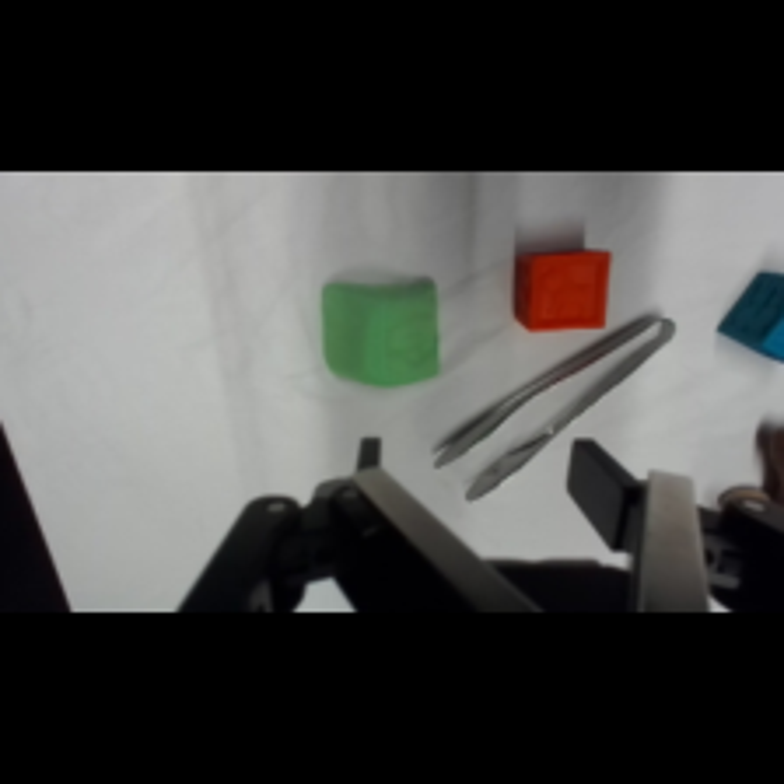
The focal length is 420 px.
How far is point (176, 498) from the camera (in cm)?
44.1
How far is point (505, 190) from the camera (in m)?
0.334
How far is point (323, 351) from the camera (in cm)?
36.7
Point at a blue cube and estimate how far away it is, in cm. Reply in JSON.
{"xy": [761, 316], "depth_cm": 32.9}
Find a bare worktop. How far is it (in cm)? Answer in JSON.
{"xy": [159, 351], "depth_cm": 38.9}
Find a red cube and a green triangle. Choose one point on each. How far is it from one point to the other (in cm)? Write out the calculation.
Red cube: at (561, 288), depth ≈ 31.0 cm
Green triangle: at (379, 330), depth ≈ 33.1 cm
Difference across the image ≈ 13.7 cm
Depth difference = 33.1 - 31.0 = 2.1 cm
Distance = √(difference across the image² + depth difference²) = √(13.7² + 2.1²) = 13.9 cm
